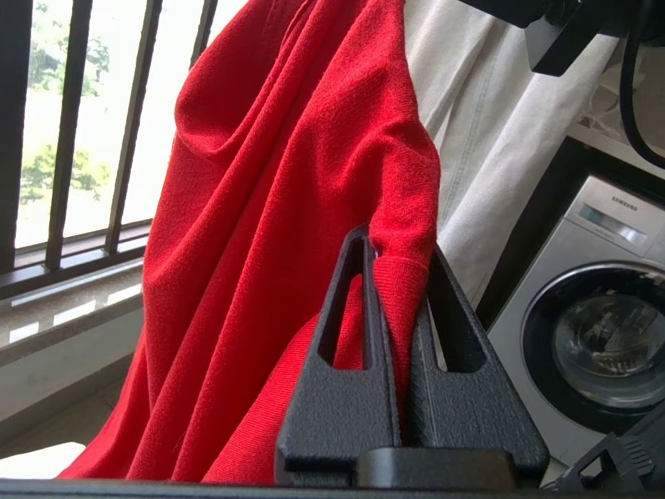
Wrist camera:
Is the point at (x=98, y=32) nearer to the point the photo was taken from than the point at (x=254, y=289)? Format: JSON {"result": false}
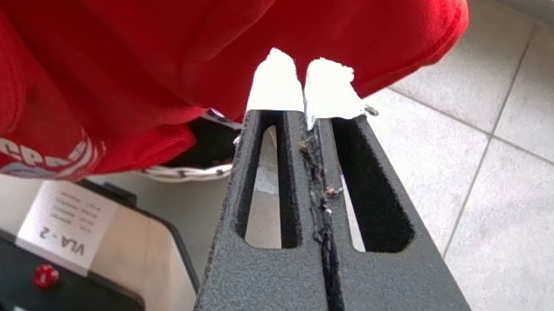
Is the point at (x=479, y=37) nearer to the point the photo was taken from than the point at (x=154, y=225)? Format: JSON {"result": false}
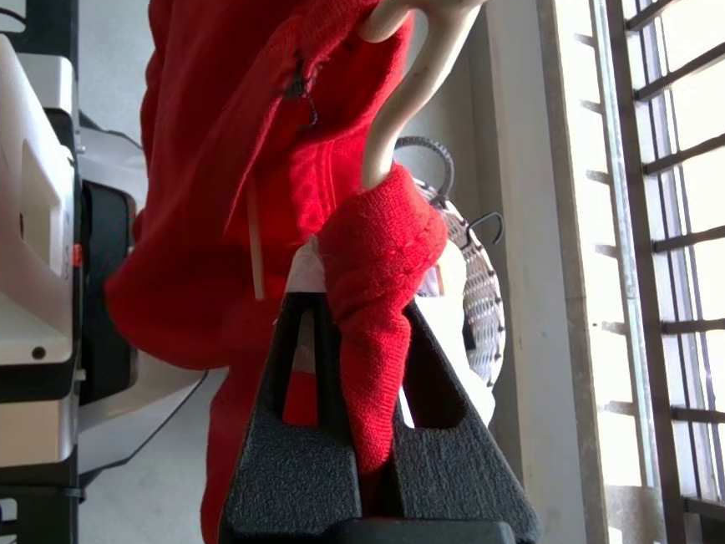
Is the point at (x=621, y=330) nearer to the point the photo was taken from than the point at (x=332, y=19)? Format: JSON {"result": false}
